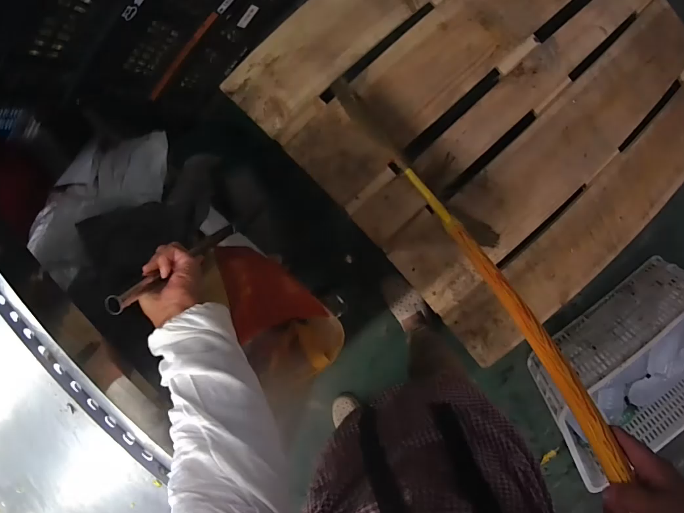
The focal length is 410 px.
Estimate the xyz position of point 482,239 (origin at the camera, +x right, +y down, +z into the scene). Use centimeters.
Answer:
(32.3, -4.2, 89.4)

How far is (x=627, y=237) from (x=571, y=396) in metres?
0.711

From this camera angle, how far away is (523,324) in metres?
0.430

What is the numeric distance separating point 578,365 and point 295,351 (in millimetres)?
750

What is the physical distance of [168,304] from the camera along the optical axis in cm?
37.3

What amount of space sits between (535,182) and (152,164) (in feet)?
2.718

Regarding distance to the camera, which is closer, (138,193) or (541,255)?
(138,193)

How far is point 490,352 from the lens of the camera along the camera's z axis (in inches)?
37.56

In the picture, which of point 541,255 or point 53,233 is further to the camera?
point 541,255

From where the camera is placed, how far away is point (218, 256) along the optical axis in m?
0.711

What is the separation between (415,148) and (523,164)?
0.251 m

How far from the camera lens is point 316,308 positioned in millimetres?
551

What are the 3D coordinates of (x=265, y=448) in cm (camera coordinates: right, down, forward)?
(-5.6, 14.7, 28.1)

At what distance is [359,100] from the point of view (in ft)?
2.444

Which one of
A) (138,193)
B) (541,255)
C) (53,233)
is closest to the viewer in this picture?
(53,233)

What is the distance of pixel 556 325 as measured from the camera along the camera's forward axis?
0.994 m

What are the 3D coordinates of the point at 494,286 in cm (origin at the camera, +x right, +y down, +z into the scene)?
(19.7, 3.5, 49.6)

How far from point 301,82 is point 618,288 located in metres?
1.015

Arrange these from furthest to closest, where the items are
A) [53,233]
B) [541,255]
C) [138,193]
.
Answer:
1. [541,255]
2. [138,193]
3. [53,233]

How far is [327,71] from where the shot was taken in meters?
0.842

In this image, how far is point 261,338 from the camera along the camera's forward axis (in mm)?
687

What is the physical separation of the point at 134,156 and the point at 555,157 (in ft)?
3.009
